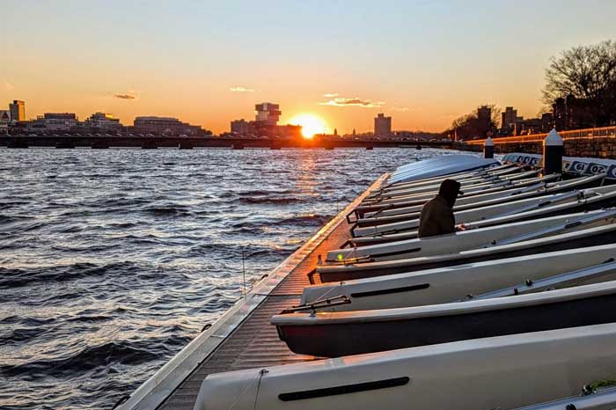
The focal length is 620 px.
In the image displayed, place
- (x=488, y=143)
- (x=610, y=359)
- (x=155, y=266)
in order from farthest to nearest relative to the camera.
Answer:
(x=488, y=143) → (x=155, y=266) → (x=610, y=359)

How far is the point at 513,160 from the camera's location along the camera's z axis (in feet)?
66.5

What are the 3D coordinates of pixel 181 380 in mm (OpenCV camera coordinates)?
(-1213, 1686, 5910)

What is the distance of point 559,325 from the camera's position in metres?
5.00

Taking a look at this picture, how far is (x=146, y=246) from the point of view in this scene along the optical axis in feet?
60.3

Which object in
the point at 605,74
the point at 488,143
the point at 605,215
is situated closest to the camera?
the point at 605,215

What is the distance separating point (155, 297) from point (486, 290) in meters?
7.72

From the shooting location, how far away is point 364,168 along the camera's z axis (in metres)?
71.4

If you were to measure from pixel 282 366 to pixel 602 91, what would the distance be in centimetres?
7142

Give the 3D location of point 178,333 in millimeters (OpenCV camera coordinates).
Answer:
(-2103, 2088, 9969)

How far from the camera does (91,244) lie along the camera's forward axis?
62.1ft

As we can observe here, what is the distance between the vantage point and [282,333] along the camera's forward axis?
579 cm

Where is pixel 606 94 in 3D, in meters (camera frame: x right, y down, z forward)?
(32.04, -11.85, 66.00)

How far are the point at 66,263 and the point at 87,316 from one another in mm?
5187

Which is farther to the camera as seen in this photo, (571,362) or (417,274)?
(417,274)

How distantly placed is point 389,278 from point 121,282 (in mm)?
8634

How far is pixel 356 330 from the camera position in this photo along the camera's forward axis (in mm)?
5488

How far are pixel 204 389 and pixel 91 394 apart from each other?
4257 millimetres

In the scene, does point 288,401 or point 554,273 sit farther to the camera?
point 554,273

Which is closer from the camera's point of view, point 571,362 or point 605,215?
point 571,362

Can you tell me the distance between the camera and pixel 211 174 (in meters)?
61.3

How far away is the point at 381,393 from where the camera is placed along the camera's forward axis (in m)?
4.00

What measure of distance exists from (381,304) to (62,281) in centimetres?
968
